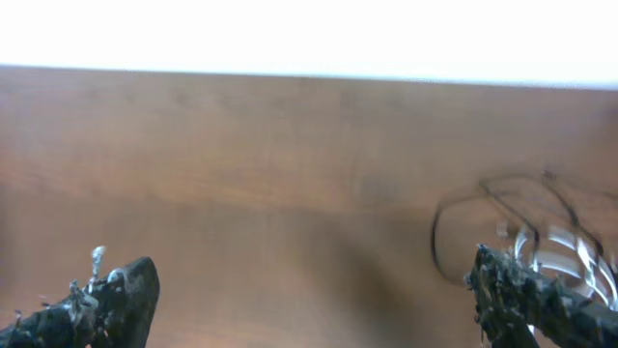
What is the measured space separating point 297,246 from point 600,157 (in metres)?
0.511

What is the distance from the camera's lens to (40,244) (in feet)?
1.334

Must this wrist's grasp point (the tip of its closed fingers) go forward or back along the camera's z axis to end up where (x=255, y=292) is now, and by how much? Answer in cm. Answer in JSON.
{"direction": "forward", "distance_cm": 27.0}

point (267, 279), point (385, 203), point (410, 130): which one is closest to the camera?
point (267, 279)

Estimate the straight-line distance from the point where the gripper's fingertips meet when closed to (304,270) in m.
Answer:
0.299

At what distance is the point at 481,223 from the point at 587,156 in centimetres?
25.2

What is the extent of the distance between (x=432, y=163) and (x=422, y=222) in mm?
115

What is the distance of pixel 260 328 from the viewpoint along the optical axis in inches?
13.32

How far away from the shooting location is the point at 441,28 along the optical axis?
0.562 m

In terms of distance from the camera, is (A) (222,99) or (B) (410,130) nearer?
(B) (410,130)

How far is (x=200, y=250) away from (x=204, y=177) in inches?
4.88

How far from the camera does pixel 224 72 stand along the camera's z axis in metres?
0.670

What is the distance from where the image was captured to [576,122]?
0.559 m

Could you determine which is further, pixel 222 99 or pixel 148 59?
pixel 148 59

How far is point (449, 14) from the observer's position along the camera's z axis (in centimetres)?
54.4

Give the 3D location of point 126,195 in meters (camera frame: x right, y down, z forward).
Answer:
(-0.263, 0.034, 0.458)

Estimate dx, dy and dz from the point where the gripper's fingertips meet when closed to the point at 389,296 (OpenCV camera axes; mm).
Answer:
(96, 107, 265)

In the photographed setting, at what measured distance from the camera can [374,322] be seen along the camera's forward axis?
1.119 ft

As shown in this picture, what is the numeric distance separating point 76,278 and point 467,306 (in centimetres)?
46.2

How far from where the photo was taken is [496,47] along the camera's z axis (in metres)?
0.576

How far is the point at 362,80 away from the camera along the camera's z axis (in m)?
0.646

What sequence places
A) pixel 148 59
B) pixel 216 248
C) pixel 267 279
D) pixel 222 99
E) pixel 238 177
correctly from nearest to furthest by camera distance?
1. pixel 267 279
2. pixel 216 248
3. pixel 238 177
4. pixel 222 99
5. pixel 148 59

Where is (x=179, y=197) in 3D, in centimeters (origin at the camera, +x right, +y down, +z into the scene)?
(-18.5, 3.6, 45.5)

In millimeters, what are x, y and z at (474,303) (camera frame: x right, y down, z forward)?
(191, 148, 353)

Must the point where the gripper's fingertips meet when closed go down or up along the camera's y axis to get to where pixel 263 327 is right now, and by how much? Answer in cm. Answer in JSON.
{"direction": "down", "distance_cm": 13.3}

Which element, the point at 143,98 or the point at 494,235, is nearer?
the point at 494,235

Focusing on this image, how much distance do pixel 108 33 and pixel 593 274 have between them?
2.949ft
